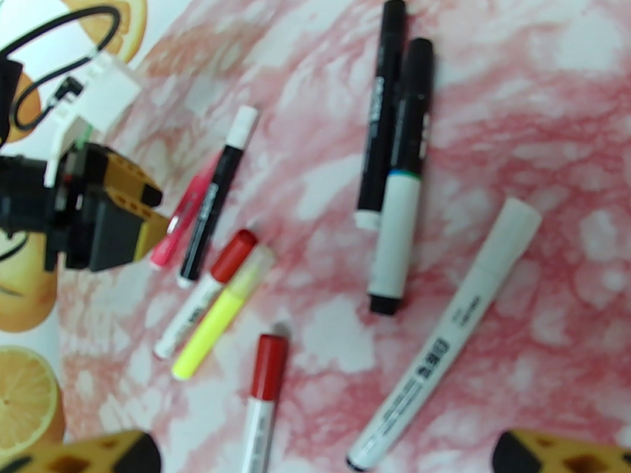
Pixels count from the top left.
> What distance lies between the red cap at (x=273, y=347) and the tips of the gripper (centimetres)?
13.1 centimetres, roughly.
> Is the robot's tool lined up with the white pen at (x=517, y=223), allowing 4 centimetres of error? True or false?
False.
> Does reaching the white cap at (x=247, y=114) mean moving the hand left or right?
Should be left.
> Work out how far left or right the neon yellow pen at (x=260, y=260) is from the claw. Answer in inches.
For the neon yellow pen at (x=260, y=260): 1.7 inches left.
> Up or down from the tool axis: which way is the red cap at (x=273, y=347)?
In gripper coordinates, the vertical direction toward the red cap at (x=273, y=347) is down.
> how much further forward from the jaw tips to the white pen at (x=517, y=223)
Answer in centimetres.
About 7.5 centimetres, forward only.
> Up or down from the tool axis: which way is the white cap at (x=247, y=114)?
For pointing at the white cap at (x=247, y=114), the required vertical shift in the gripper frame is up.
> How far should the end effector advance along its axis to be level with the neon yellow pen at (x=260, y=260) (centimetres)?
15.5 centimetres more.
